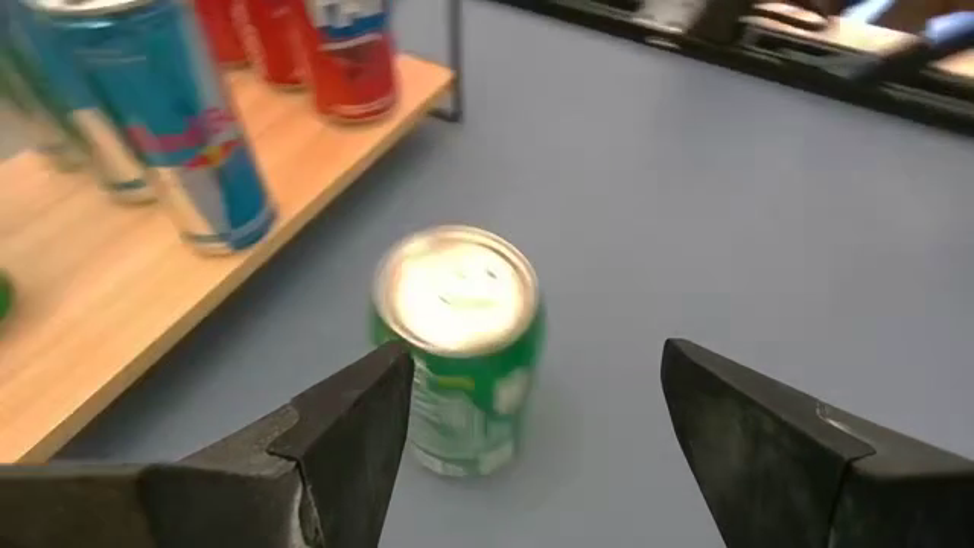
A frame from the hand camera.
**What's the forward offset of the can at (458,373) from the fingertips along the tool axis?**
0.048 metres.

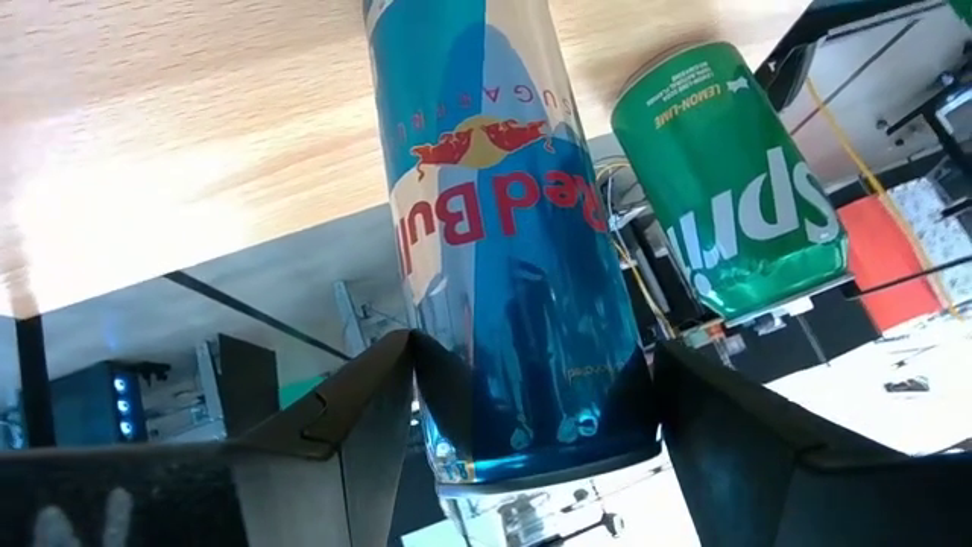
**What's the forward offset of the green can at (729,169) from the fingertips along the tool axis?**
0.108 metres.

